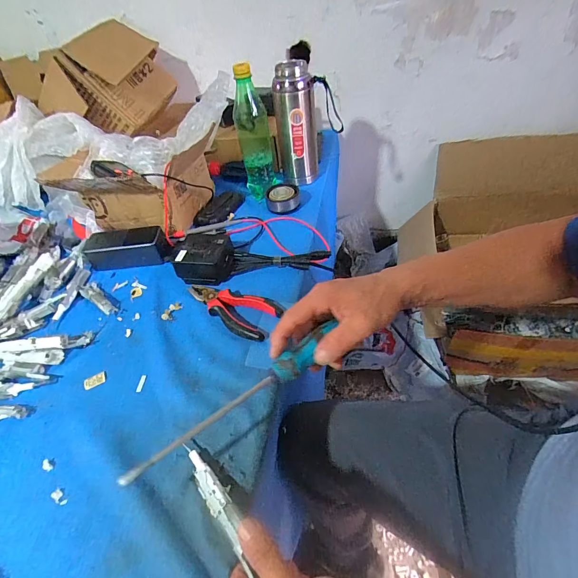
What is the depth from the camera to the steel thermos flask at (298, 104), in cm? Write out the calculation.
Opposite edges: (291, 45), (300, 185)
Real size across the line of sight ≈ 28.2 cm
Size in the image = √((300 − 291)² + (185 − 45)²) = 140 px
Focal length ≈ 340 px
Depth = focal length × real size / size in the image = 340 × 28.2 / 140 = 68.5 cm
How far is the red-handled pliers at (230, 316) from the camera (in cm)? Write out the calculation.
Opposite edges: (188, 289), (283, 313)
Real size across the line of sight ≈ 14.5 cm
Size in the image = √((283 − 188)² + (313 − 289)²) = 98 px
Depth = focal length × real size / size in the image = 340 × 14.5 / 98 = 50.3 cm
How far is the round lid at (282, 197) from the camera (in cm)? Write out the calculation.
Opposite edges: (265, 199), (300, 199)
Real size across the line of sight ≈ 6.9 cm
Size in the image = 300 − 265 = 35 px
Depth = focal length × real size / size in the image = 340 × 6.9 / 35 = 67.0 cm
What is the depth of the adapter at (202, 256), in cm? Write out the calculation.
Opposite edges: (171, 259), (234, 259)
Real size across the line of sight ≈ 10.3 cm
Size in the image = 234 − 171 = 63 px
Depth = focal length × real size / size in the image = 340 × 10.3 / 63 = 55.6 cm
